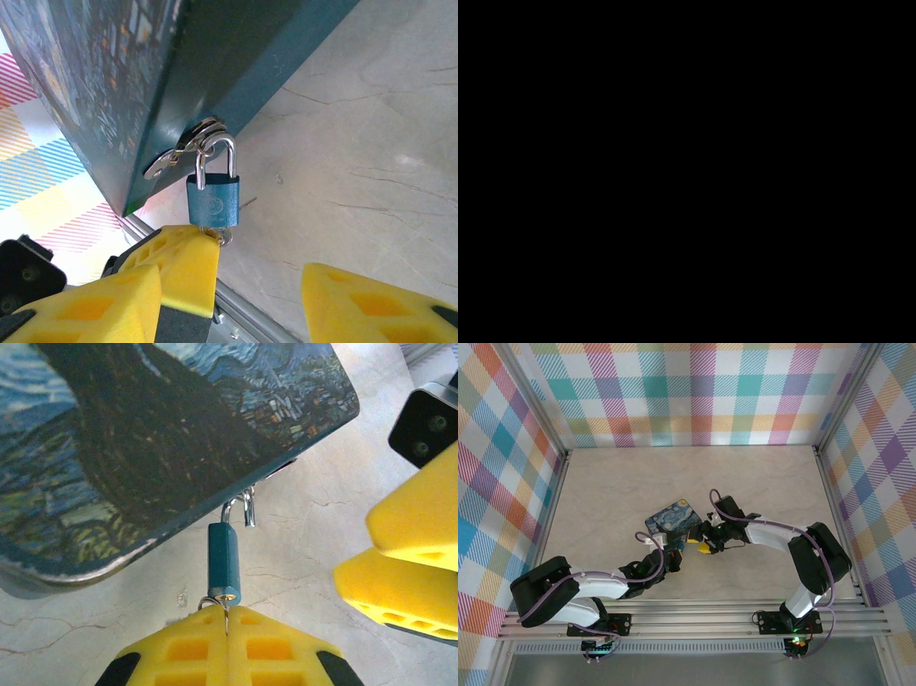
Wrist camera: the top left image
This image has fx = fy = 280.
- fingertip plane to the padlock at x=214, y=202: 4.2 centimeters
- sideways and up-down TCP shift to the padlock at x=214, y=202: Left: 0.7 centimeters, up: 0.3 centimeters
